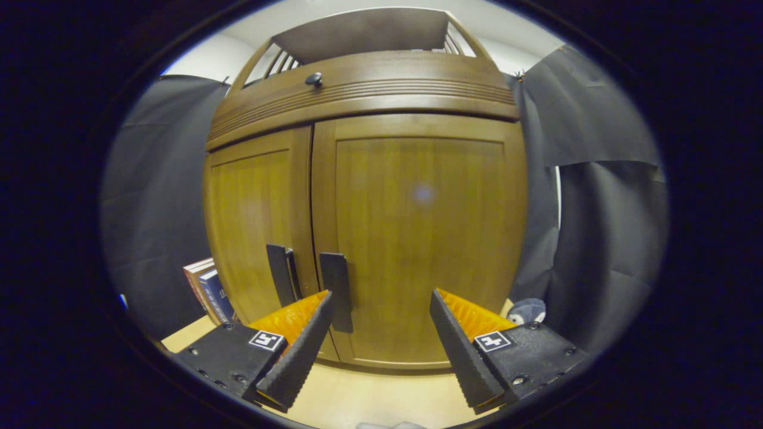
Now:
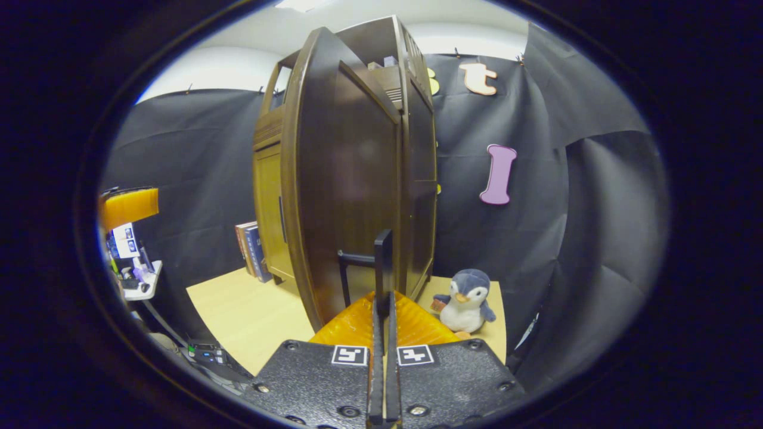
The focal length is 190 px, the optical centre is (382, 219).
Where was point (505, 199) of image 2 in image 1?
hidden
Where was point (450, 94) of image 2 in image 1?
hidden
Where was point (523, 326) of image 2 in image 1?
hidden
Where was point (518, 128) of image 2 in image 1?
hidden
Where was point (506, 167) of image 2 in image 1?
hidden
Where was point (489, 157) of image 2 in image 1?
hidden
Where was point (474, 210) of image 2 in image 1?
hidden
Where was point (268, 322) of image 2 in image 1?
hidden
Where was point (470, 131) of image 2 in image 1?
hidden
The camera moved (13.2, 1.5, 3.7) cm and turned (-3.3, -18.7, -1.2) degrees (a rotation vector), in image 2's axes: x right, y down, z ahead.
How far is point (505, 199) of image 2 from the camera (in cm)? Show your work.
In image 1: hidden, so can't triangulate
Depth ≈ 71.0 cm
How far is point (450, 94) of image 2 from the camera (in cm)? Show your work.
In image 1: hidden, so can't triangulate
Depth ≈ 70.1 cm
